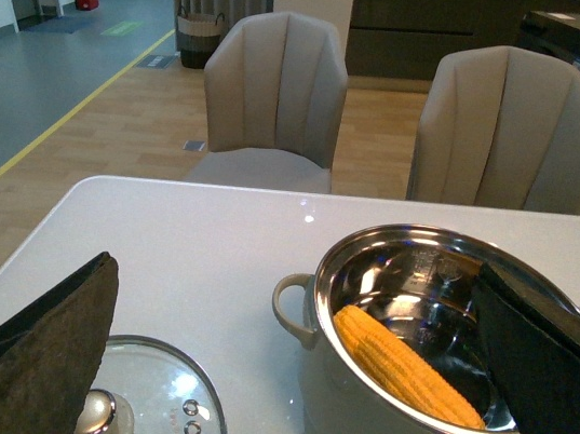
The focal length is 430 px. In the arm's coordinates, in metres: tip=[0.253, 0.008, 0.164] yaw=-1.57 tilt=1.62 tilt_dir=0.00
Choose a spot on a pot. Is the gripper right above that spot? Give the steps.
Pot: pixel (341, 391)
Going straight down, the gripper lands: below the picture
Error right in the picture ≈ 0.070 m
Error up in the picture ≈ 0.146 m
Picture right, in the arm's axes = (cos(yaw), sin(yaw)) = (cos(-1.57), sin(-1.57)) = (0.001, -1.000)
Picture up, in the arm's axes = (-sin(yaw), cos(yaw)) = (1.000, 0.001)
Move = error right × picture right + error up × picture up = 0.070 × (0.001, -1.000) + 0.146 × (1.000, 0.001) = (0.146, -0.070) m
Goal = tip + move = (0.253, 0.008) + (0.146, -0.070) = (0.399, -0.062) m
Distance to move = √(0.146² + (-0.070)²) = 0.162 m
Lined up (within 0.02 m)? 0.162 ≥ 0.02, so no
